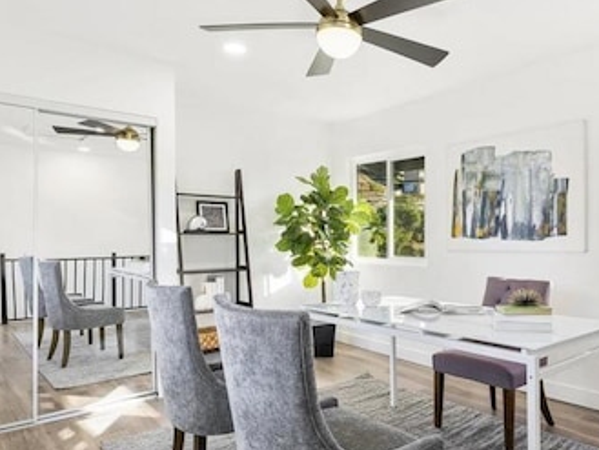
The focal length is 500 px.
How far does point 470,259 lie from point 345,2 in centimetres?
238

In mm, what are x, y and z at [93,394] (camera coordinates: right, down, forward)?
(-1388, 1187, 3808)

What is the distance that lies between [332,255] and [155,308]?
281 centimetres

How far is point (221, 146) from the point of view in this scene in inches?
210

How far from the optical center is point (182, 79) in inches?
176

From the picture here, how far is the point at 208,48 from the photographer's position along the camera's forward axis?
3.71 meters

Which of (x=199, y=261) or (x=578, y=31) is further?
(x=199, y=261)

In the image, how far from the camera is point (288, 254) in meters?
5.60

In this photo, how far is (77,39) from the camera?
372 centimetres

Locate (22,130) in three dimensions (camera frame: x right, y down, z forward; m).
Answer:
(-1.69, -0.59, 3.56)

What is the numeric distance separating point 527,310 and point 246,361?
133 centimetres

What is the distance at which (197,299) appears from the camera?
510 centimetres

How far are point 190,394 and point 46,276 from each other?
1.82 meters

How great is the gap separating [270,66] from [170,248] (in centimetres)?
160

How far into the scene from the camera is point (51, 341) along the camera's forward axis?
3.68 metres

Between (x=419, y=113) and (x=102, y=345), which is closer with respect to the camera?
(x=102, y=345)

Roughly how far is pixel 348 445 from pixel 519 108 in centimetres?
303

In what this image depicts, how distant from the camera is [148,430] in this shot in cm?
330

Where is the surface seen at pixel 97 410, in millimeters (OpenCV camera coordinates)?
(-1328, 1268, 3704)

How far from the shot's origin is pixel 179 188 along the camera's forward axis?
202 inches

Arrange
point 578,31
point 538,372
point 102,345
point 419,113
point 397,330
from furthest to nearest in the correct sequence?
point 419,113
point 102,345
point 578,31
point 397,330
point 538,372

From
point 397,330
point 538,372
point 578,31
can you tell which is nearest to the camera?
point 538,372

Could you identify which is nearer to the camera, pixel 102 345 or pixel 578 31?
pixel 578 31
